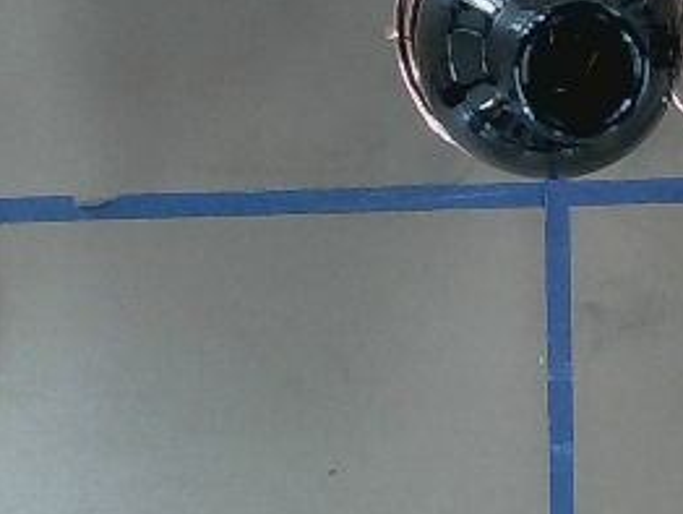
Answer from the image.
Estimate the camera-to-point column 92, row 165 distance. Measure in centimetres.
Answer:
Estimated at 49.7 cm.
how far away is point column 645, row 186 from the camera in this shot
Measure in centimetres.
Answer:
About 46.7 cm.
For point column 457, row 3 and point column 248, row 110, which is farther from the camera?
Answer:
It would be point column 248, row 110.
